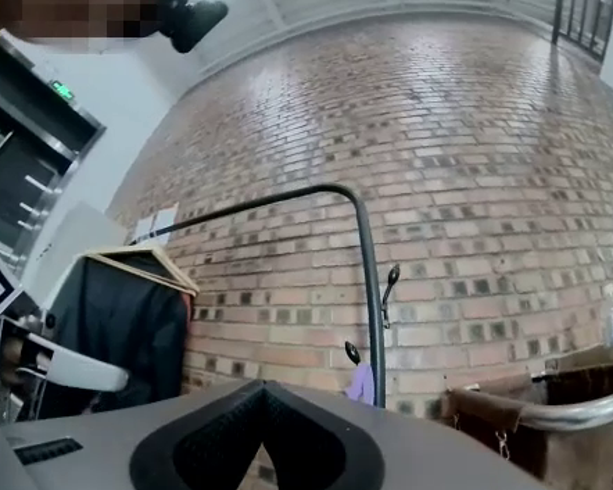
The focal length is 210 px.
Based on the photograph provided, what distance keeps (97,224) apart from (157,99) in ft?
8.860

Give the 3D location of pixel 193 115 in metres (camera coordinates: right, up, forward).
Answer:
(-1.188, 1.490, 1.983)

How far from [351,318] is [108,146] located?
9.940ft

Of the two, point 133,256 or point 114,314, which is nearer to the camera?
point 114,314

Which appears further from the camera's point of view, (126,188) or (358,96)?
(126,188)

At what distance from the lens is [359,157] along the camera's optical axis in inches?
35.26

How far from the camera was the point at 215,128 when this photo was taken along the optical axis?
153.6cm

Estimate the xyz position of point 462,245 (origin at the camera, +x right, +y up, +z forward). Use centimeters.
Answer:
(48.9, 1.2, 60.5)

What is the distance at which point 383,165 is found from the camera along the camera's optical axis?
83.8 cm

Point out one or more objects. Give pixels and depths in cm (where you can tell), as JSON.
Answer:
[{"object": "wooden hanger", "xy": [162, 261]}, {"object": "backpack", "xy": [361, 382]}, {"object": "pole", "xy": [369, 282], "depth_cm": 39.4}]

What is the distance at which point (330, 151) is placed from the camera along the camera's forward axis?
961 millimetres

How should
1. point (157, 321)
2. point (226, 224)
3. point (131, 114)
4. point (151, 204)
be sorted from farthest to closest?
point (131, 114)
point (151, 204)
point (226, 224)
point (157, 321)

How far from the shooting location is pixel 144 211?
127.8cm

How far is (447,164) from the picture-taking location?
765 millimetres

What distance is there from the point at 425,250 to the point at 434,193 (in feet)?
0.772

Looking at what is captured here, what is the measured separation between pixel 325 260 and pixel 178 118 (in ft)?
9.082

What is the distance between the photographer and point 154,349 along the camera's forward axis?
1.727 ft

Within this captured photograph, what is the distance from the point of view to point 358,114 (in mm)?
1062
